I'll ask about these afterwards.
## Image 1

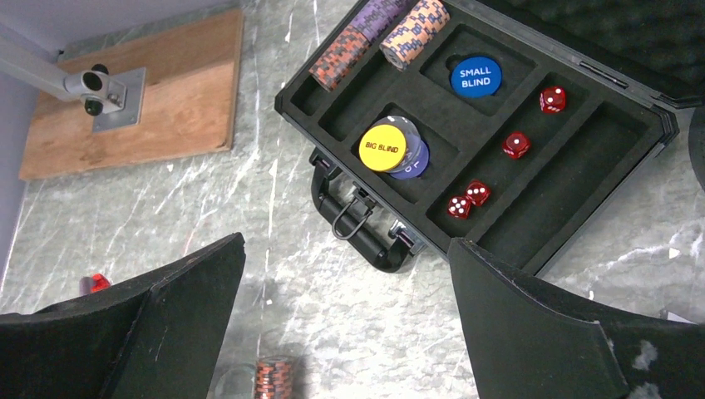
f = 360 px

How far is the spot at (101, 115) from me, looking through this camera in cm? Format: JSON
{"answer_cm": 57.8}
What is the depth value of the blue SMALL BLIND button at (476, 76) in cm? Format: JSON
{"answer_cm": 36.3}
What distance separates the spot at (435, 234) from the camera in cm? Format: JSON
{"answer_cm": 32.3}
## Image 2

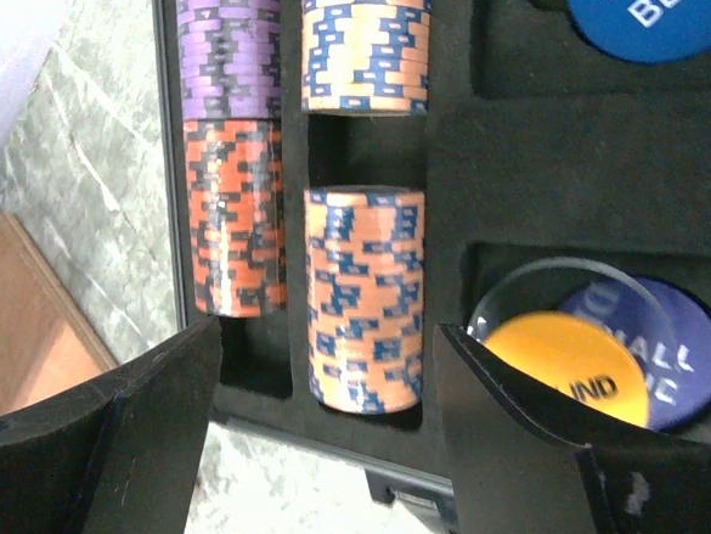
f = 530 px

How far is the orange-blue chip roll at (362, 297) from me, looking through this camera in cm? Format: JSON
{"answer_cm": 15.7}
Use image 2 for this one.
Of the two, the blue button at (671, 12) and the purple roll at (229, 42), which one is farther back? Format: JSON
{"answer": "purple roll"}
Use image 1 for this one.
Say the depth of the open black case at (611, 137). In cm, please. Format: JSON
{"answer_cm": 31.5}
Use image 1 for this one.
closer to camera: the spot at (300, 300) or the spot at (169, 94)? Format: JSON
{"answer": "spot at (300, 300)"}
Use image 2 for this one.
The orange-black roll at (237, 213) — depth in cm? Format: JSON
{"answer_cm": 17.7}
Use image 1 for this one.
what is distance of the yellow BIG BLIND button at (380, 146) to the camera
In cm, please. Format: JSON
{"answer_cm": 35.9}
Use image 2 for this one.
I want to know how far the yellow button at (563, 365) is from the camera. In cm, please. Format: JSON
{"answer_cm": 14.8}
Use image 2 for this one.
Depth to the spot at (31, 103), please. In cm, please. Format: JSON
{"answer_cm": 31.7}
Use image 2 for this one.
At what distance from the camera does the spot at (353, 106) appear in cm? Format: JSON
{"answer_cm": 14.5}
